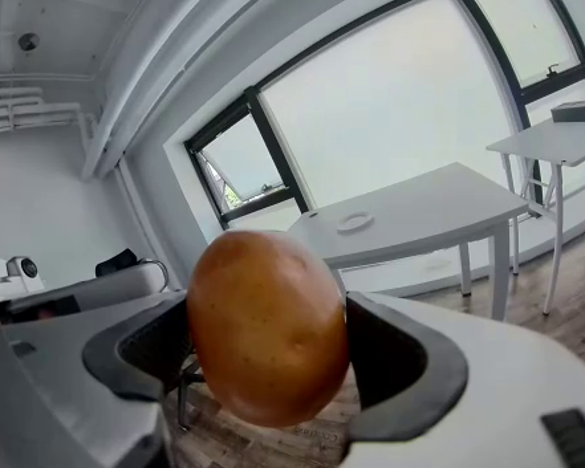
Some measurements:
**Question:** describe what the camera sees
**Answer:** A gripper holds a brown-orange potato up close in a bright room with white tables, a plate and black-framed windows.

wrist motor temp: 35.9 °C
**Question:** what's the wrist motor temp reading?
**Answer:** The wrist motor reads 35.9 °C.

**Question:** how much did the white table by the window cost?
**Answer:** Can't tell the table's price from a photo.

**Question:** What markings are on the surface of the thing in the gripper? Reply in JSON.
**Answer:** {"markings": "small dark specks and a shallow dimple"}

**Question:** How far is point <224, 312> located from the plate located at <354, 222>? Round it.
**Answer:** 77 cm

